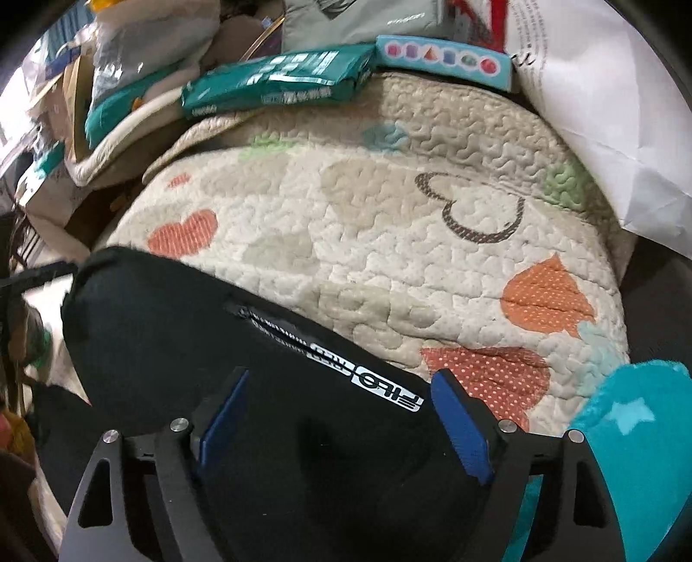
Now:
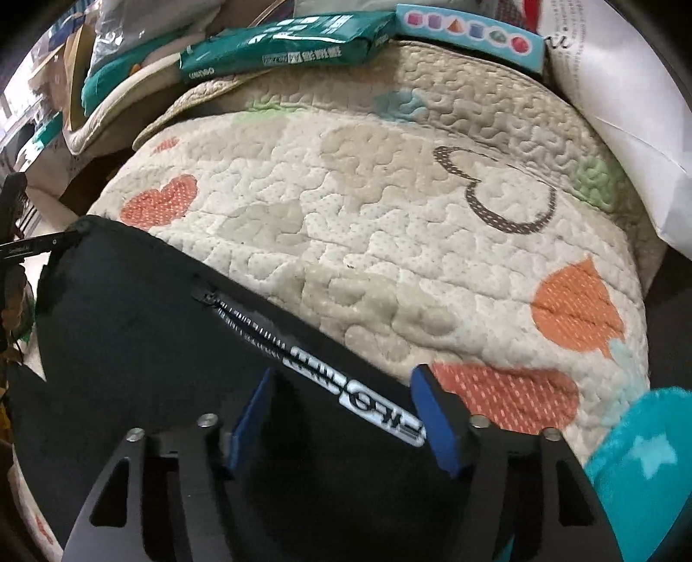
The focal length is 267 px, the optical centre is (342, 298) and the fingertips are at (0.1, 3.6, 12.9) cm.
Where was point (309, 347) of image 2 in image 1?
[324, 343]
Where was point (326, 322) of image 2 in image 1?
[338, 324]
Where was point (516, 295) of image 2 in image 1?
[487, 293]
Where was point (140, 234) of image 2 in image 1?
[170, 262]
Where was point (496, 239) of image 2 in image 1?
[469, 249]
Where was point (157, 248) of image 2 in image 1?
[188, 274]
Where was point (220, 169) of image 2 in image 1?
[236, 204]
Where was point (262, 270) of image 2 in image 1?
[286, 289]
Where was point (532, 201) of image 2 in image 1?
[501, 213]
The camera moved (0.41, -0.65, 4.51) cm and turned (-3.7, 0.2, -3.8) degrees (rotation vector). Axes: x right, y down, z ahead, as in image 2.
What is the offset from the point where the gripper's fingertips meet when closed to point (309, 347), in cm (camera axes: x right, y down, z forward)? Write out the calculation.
Match in image 1: (324, 343)
Lens distortion: small
Without the rotation = (324, 343) rotated by (3.7, -0.2, 3.8) degrees = (321, 324)
Shift in y = 324 − 347 = -23 px
Pixels from centre = 324 − 298 = 26 px
Depth = (focal length × move down − pixels from centre × move ahead) / shift = (267 × (-0.65) − 26 × 4.51) / (-23) = (-173.55 − 117.26) / (-23) = -290.81 / (-23) = 12.6 cm
Right of the camera = (x − centre x) × depth / focal length = (309 − 342) × 12.6 / 267 = -1.6 cm
Down from the camera = (y − centre y) × depth / focal length = (347 − 298) × 12.6 / 267 = 2.3 cm
From the fingertips = (right, down, depth) − fingertips = (-1.6, 2.3, 12.6) − (0.1, 3.6, 12.9) = (-1.7, -1.3, -0.3) cm
Between the fingers? maybe
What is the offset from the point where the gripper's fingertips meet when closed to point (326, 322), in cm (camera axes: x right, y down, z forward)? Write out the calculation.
Match in image 1: (338, 324)
Lens distortion: small
Without the rotation = (338, 324) rotated by (3.7, -0.2, 3.8) degrees = (336, 306)
Shift in y = 306 − 322 = -16 px
Pixels from centre = 306 − 298 = 8 px
Depth = (focal length × move down − pixels from centre × move ahead) / shift = (267 × (-0.65) − 8 × 4.51) / (-16) = (-173.55 − 36.08) / (-16) = -209.63 / (-16) = 13.1 cm
Right of the camera = (x − centre x) × depth / focal length = (326 − 342) × 13.1 / 267 = -0.8 cm
Down from the camera = (y − centre y) × depth / focal length = (322 − 298) × 13.1 / 267 = 1.2 cm
From the fingertips = (right, down, depth) − fingertips = (-0.8, 1.2, 13.1) − (0.1, 3.6, 12.9) = (-0.9, -2.4, 0.2) cm
Between the fingers? no
